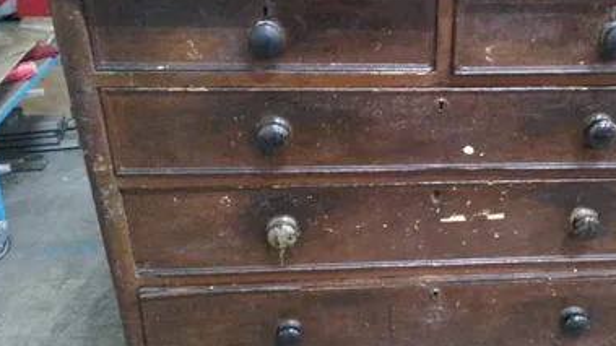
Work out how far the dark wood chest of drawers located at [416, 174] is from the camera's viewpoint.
1.59 metres
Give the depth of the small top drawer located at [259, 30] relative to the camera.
1.44 metres
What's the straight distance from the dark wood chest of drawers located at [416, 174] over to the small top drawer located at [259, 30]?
0.34 metres
